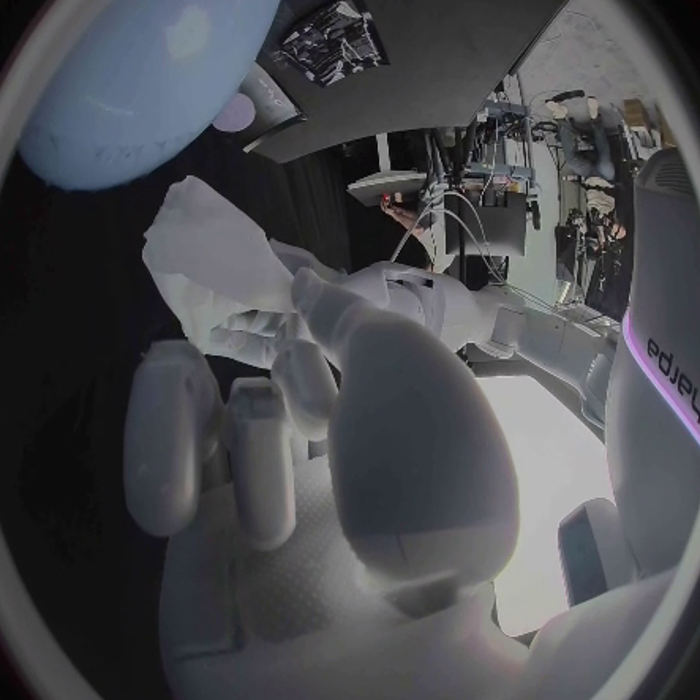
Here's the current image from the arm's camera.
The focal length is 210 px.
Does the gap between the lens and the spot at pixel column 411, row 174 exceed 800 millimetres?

yep

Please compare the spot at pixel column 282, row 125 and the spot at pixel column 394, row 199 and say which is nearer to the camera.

the spot at pixel column 282, row 125

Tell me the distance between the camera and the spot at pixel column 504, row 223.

1174 millimetres

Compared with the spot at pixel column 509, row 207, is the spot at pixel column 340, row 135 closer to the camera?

yep

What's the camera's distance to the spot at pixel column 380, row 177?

1205 millimetres

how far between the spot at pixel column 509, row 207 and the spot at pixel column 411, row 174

730 millimetres

